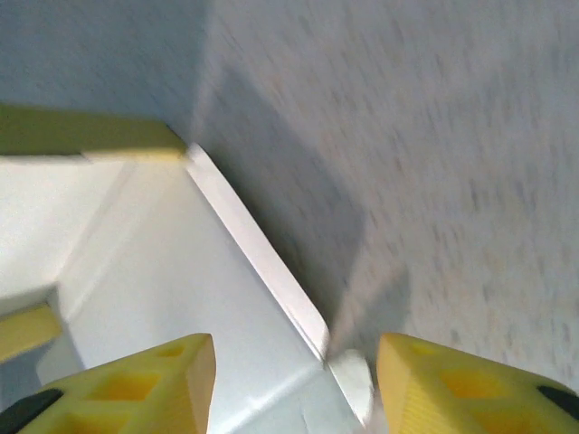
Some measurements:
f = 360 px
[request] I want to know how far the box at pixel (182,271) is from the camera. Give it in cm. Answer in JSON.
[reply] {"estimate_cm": 20.7}
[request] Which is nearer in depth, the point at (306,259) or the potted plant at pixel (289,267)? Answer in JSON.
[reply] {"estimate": null}
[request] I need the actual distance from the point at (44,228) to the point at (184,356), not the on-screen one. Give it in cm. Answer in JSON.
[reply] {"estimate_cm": 18.6}
